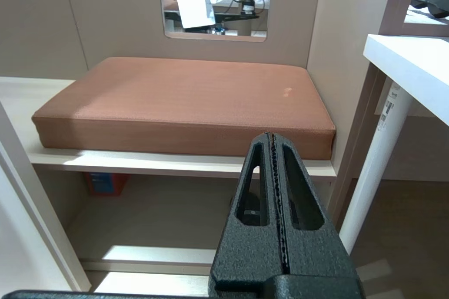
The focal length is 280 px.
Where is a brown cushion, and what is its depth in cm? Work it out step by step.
Pixel: (185, 95)
Opposite edges: (49, 100), (328, 114)
Size in pixels = sqrt((328 - 49)**2 + (114 - 100)**2) = 279 px
True size ~ 64.4 cm
Depth = focal length * true size / size in pixels = 280 * 64.4 / 279 = 64.6 cm
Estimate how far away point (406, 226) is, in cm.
102.4
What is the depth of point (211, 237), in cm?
87.8
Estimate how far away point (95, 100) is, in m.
0.645
